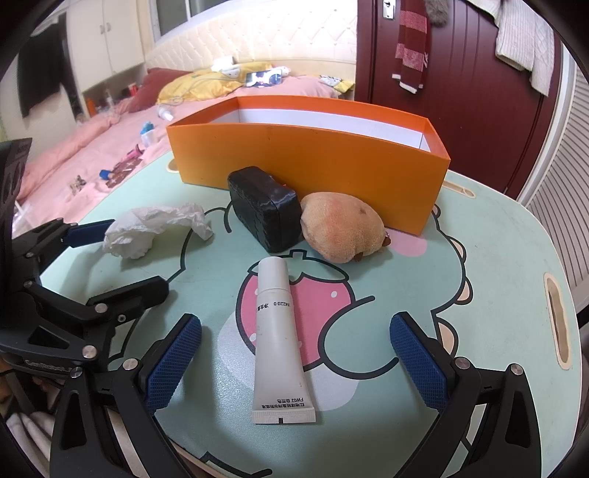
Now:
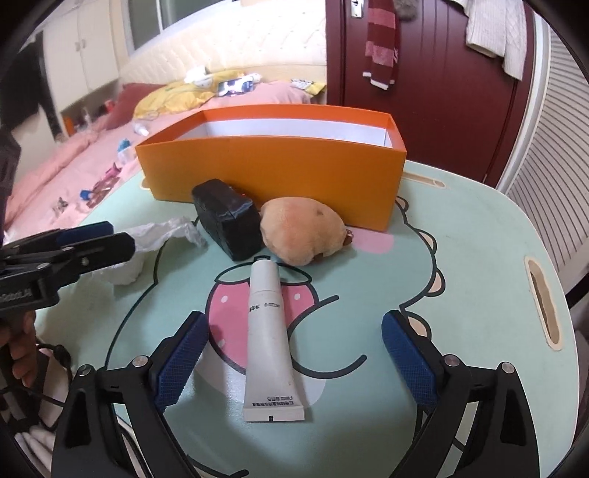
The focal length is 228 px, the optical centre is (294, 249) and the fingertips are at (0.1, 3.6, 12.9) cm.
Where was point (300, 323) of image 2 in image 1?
[336, 322]
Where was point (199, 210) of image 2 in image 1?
[234, 197]
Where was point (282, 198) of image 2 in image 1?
[324, 193]
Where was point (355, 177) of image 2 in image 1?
[397, 178]
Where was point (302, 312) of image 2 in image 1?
[338, 311]
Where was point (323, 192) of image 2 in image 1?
[363, 191]
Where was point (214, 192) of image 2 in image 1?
[253, 179]
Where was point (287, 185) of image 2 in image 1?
[327, 180]
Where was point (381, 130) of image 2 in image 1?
[418, 133]
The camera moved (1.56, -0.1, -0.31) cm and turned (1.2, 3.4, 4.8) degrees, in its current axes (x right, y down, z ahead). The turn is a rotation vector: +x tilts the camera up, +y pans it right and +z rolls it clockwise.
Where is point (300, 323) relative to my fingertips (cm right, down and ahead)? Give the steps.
In image 1: (336, 322)
Lens distortion: too large to triangulate
Depth ≈ 12.1 cm
Right of the camera ≈ 0.4 cm
Down from the camera ≈ 4.1 cm
Offset = (right, down, depth) − fingertips = (0.4, 4.1, 12.1) − (0.1, 3.6, 12.9) = (0.3, 0.5, -0.8) cm
Between the fingers? yes
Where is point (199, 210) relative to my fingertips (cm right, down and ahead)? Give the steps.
In image 1: (234, 197)
Lens distortion: too large to triangulate
Depth ≈ 15.7 cm
Right of the camera ≈ -7.0 cm
Down from the camera ≈ -2.9 cm
Offset = (right, down, depth) − fingertips = (-7.0, -2.9, 15.7) − (0.1, 3.6, 12.9) = (-7.1, -6.5, 2.8) cm
Between the fingers? no
